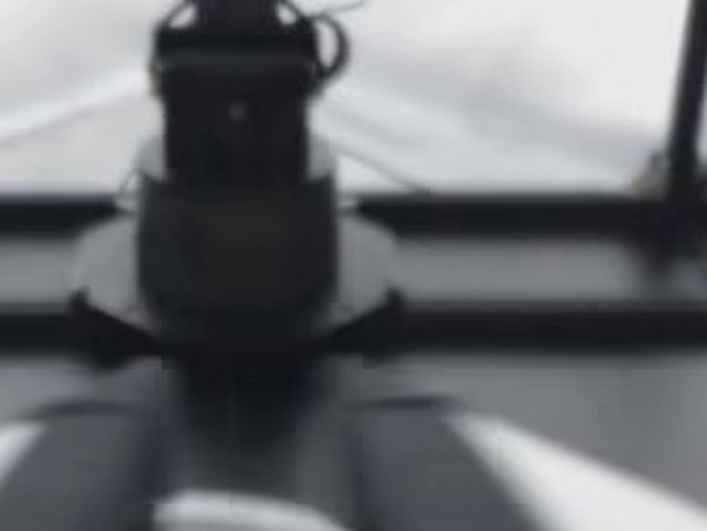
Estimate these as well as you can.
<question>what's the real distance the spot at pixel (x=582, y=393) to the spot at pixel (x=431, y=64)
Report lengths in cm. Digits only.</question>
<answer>43.1</answer>
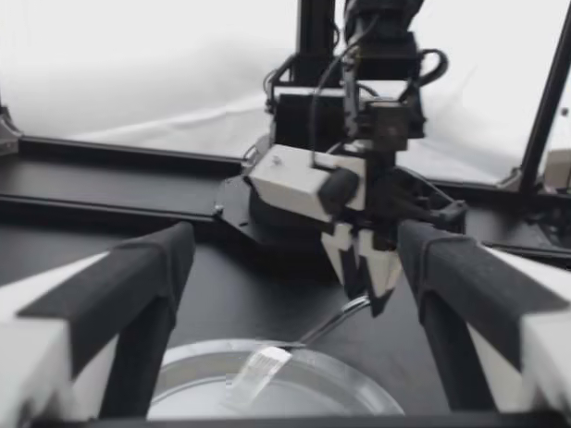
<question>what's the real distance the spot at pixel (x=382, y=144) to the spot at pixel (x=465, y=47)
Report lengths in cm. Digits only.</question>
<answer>58.9</answer>
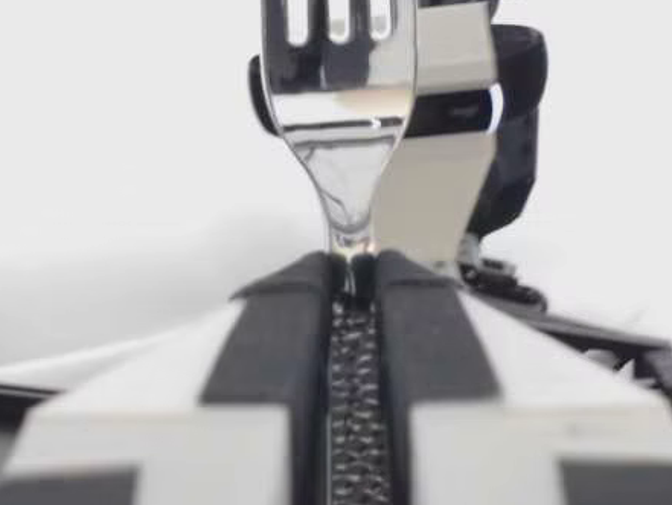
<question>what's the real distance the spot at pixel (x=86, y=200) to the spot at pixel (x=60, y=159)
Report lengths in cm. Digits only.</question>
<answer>4.4</answer>
